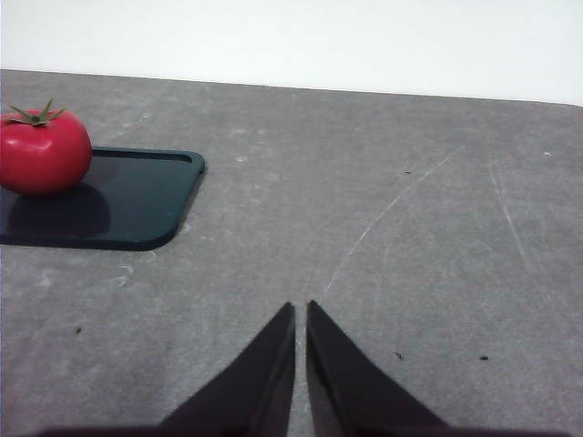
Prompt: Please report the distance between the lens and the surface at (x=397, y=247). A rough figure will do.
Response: 34 centimetres

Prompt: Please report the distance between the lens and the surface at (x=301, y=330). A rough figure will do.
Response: 26 centimetres

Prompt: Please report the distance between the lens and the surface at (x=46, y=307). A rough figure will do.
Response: 27 centimetres

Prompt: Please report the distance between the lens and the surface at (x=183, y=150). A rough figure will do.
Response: 45 centimetres

